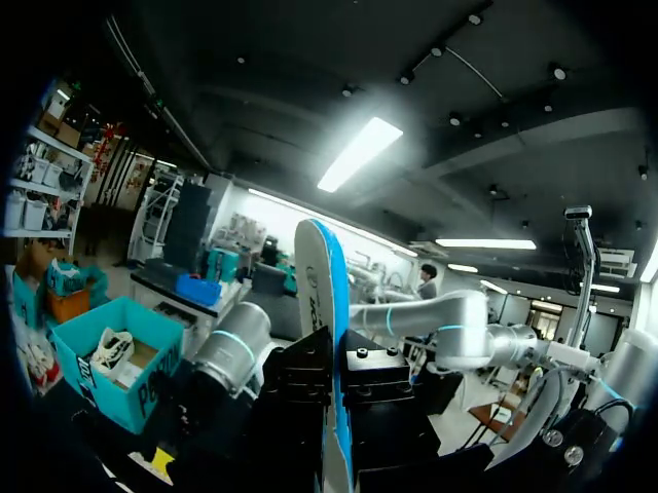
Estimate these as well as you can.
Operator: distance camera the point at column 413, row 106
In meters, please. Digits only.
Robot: 1.8
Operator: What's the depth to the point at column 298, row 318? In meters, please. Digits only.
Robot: 1.8
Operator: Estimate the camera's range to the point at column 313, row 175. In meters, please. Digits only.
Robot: 4.0
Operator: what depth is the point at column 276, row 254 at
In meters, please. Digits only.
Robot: 4.0
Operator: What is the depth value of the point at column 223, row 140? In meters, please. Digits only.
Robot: 3.4
